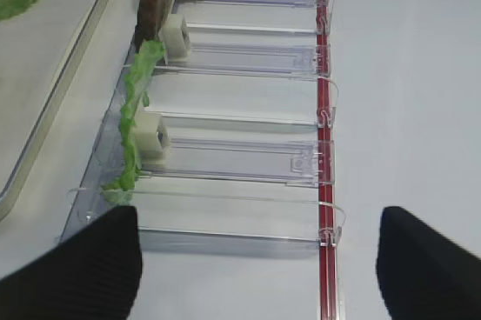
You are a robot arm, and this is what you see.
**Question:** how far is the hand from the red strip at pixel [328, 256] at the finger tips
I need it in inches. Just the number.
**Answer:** 7.2

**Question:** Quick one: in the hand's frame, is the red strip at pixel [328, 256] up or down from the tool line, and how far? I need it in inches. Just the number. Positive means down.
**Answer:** 4.5

